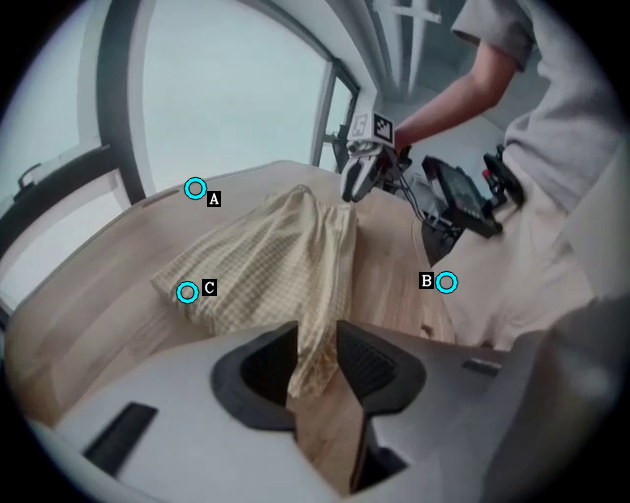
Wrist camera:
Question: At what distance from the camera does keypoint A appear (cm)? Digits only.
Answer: 35.6

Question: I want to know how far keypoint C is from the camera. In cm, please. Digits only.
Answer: 13.3

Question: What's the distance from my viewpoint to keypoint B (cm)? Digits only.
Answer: 23.6

